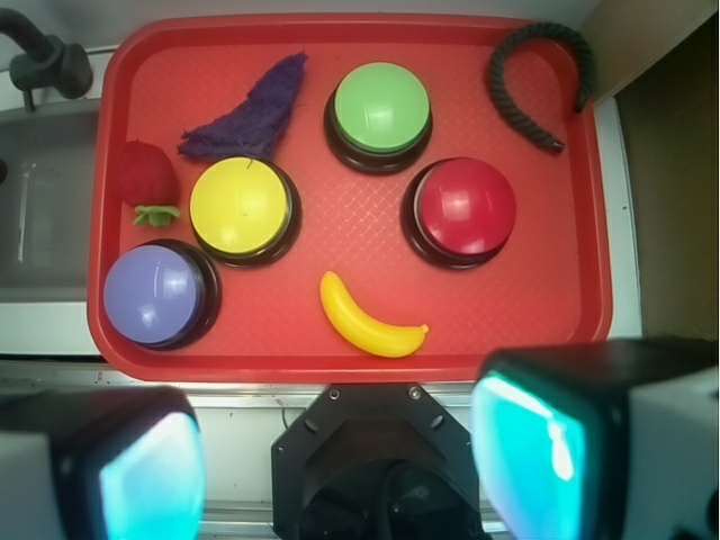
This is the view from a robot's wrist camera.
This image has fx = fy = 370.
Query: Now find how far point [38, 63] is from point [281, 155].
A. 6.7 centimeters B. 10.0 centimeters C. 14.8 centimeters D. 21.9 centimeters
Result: D.
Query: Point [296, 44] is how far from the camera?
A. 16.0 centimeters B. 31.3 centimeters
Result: B.
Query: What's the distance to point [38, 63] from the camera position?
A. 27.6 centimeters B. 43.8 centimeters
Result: A.
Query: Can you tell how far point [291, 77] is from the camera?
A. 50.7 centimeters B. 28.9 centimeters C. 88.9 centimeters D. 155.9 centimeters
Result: B.
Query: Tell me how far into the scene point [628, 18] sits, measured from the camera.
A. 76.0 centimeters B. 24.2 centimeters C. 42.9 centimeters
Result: B.
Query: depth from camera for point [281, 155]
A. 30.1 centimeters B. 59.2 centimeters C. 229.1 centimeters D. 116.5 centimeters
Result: A.
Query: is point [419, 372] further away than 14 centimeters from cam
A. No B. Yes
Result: B.
